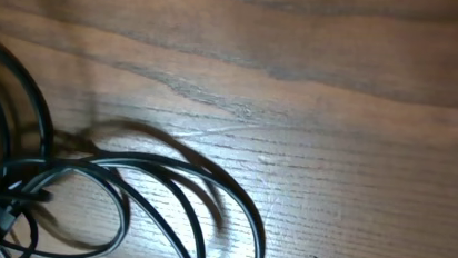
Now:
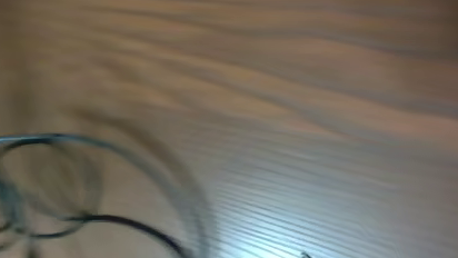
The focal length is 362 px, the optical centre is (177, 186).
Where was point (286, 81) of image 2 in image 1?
[146, 45]
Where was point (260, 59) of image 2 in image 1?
[109, 16]
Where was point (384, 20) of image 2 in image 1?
out of view
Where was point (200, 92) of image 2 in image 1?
[44, 62]
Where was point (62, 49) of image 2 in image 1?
out of view
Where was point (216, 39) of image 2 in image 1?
out of view
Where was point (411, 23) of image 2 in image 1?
out of view
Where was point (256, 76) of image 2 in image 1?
[108, 39]
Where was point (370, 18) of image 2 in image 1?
out of view
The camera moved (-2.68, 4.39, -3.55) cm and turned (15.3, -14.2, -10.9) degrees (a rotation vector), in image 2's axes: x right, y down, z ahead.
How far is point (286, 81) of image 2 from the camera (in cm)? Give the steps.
Match in image 1: (146, 45)
Lens distortion: small
Without the rotation = (146, 45) rotated by (-15.3, 14.2, 10.9) degrees = (253, 152)
Shift in y = 152 - 81 = 71 px
Pixels from centre = 152 - 186 = -34 px
Depth = (focal length * move down - pixels from centre * move ahead) / shift = (362 * 4.39 - (-34) * (-3.55)) / 71 = (1589.18 - 120.7) / 71 = 1468.48 / 71 = 20.7 cm
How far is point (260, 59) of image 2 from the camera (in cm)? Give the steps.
Match in image 1: (109, 16)
Lens distortion: small
Without the rotation = (109, 16) rotated by (-15.3, 14.2, 10.9) degrees = (223, 123)
Shift in y = 123 - 59 = 64 px
Pixels from centre = 123 - 186 = -63 px
Depth = (focal length * move down - pixels from centre * move ahead) / shift = (362 * 4.39 - (-63) * (-3.55)) / 64 = (1589.18 - 223.65) / 64 = 1365.53 / 64 = 21.3 cm
